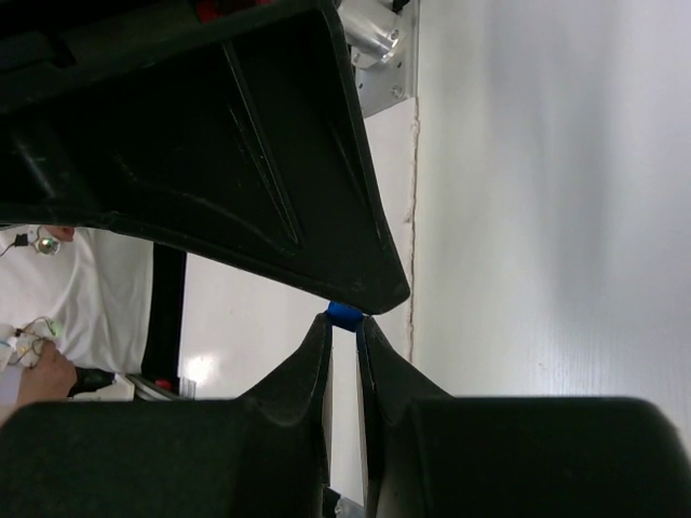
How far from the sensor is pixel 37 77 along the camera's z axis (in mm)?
70

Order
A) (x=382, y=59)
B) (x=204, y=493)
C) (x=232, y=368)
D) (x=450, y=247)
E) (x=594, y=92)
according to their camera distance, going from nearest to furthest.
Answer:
1. (x=204, y=493)
2. (x=594, y=92)
3. (x=450, y=247)
4. (x=382, y=59)
5. (x=232, y=368)

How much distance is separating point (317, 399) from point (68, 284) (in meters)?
1.076

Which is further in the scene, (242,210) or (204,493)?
(242,210)

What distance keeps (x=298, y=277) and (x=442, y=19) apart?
1.315 feet

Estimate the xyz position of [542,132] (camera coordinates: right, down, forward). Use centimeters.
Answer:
(14.5, -10.1, 32.2)

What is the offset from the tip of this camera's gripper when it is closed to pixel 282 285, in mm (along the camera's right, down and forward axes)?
(-93, 7, 428)

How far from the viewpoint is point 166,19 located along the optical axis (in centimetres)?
9.3

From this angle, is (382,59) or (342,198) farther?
(382,59)

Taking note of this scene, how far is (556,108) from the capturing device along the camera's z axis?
316mm

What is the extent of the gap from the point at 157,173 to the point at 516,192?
29.9 cm

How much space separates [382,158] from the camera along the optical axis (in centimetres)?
45.0

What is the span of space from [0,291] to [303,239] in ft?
3.697

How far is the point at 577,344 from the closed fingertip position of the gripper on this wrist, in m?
0.212

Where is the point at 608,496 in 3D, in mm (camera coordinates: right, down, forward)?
(18, 16, 29)

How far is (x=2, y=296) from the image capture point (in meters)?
0.933

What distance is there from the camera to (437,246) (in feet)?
1.273

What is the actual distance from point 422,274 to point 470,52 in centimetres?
20.7

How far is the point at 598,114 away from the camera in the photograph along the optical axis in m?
0.292

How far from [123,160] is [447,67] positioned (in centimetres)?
37.9

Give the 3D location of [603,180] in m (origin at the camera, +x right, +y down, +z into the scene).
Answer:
(0.170, -0.057, 0.286)

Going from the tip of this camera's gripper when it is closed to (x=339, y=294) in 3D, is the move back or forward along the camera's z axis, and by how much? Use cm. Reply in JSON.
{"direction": "back", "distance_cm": 3.5}

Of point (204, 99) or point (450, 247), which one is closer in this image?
point (204, 99)

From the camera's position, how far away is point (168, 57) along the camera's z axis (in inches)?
3.13

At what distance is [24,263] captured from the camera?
3.034 feet

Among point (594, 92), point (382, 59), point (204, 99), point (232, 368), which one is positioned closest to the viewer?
point (204, 99)

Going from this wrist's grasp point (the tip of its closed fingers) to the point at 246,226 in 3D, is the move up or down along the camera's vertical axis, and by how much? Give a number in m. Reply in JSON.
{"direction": "up", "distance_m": 0.031}
